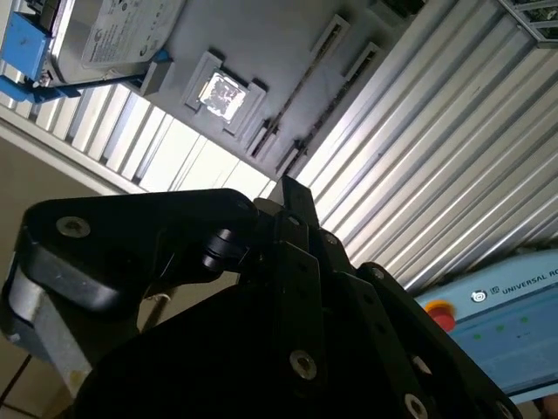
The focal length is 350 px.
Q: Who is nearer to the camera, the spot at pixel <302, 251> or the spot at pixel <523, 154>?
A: The spot at pixel <302, 251>
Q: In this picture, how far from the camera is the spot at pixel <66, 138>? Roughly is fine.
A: 14 inches
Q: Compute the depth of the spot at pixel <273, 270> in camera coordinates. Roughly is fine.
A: 3 inches
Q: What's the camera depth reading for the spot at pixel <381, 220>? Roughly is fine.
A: 15 inches
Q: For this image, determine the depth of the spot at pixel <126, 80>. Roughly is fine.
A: 11 inches
